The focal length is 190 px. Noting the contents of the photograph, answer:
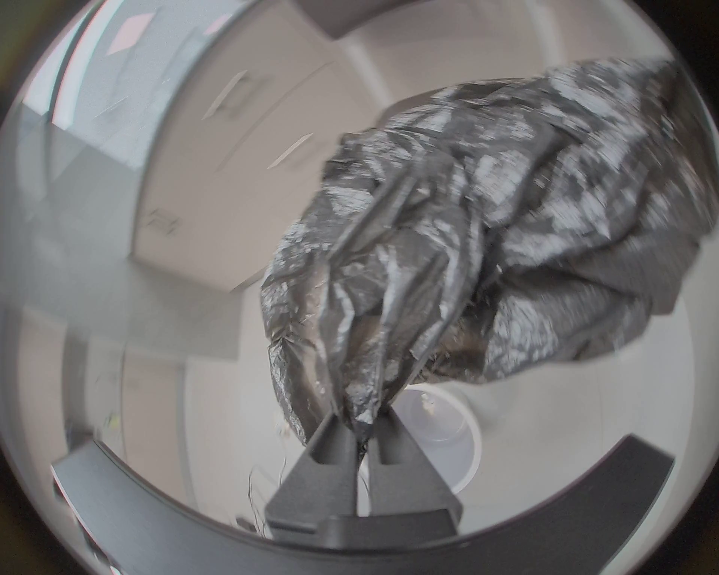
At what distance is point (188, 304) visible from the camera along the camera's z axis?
88.4cm

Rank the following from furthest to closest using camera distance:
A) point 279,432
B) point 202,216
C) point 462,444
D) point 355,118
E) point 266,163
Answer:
point 279,432 → point 202,216 → point 266,163 → point 355,118 → point 462,444

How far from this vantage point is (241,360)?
3.359ft

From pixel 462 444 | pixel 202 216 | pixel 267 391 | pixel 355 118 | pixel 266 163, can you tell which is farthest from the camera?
pixel 267 391

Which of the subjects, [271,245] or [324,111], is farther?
[271,245]

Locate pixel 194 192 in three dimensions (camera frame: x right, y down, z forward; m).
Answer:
(-0.553, -0.321, 0.484)

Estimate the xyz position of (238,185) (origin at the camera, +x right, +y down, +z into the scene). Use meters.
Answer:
(-0.385, -0.329, 0.511)

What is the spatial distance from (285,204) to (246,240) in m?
0.275

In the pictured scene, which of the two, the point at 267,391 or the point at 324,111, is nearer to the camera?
the point at 324,111

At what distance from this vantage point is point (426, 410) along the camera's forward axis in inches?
18.46

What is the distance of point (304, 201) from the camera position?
0.627 metres

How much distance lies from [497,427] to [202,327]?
1.391m

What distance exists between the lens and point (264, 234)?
2.446ft

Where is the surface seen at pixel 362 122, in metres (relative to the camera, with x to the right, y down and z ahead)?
(0.010, -0.429, 0.407)

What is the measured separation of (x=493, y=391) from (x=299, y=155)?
0.826 m

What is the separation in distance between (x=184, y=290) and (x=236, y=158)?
34.84 inches

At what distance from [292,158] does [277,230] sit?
325 millimetres

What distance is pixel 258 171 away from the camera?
487 millimetres

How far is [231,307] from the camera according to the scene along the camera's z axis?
44.65 inches

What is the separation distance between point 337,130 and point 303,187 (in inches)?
8.56

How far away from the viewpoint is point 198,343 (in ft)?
2.873

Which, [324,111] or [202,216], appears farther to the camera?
[202,216]

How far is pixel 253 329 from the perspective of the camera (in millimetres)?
1039
